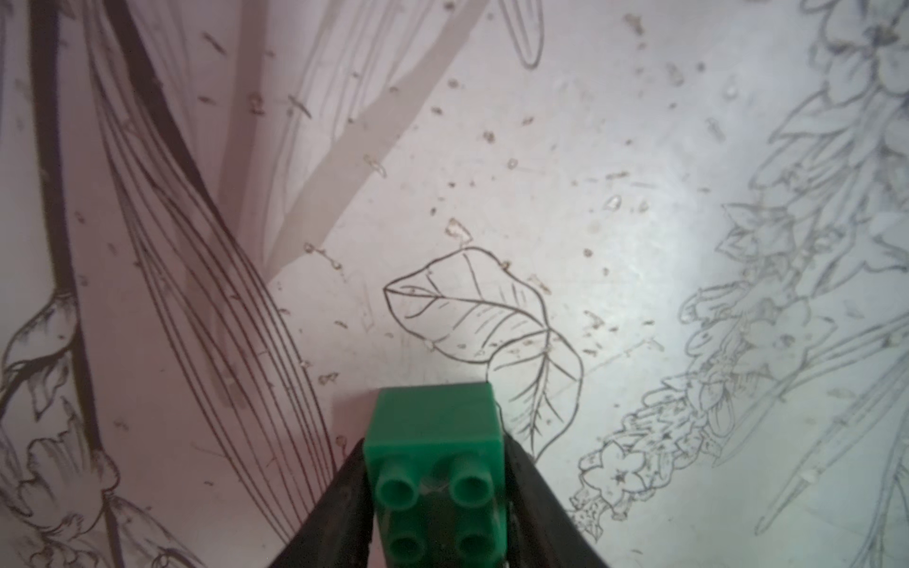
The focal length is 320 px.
> If the end effector wanted to touch the green lego brick, how should it shift along each of its own axes? Give it in centimetres. Just the number. Count right and up and forward as positive.
[-0.2, 2.2, -1.2]
